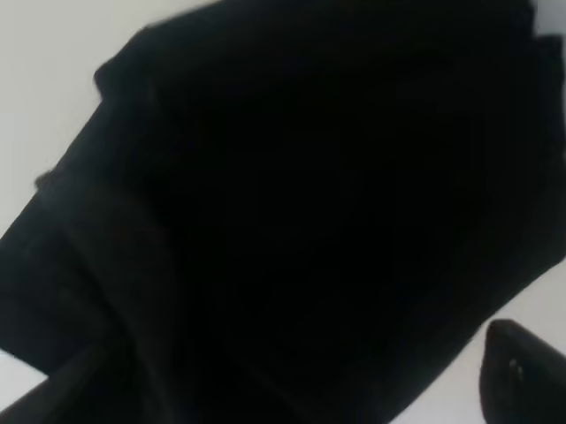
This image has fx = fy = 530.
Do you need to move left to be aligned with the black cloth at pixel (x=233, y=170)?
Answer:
yes
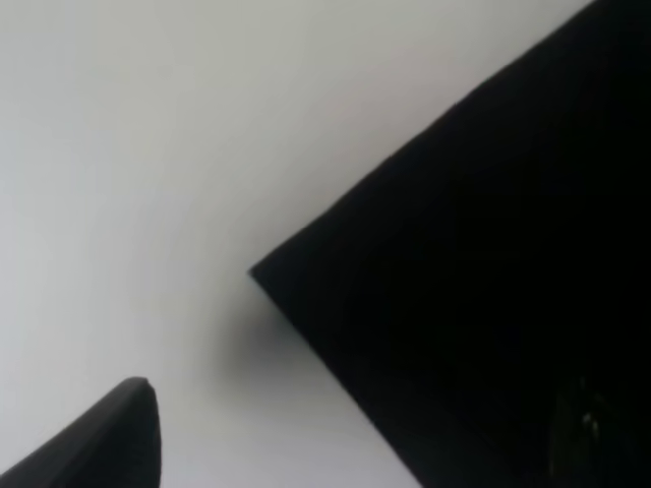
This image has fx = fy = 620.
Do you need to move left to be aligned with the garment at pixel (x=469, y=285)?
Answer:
no
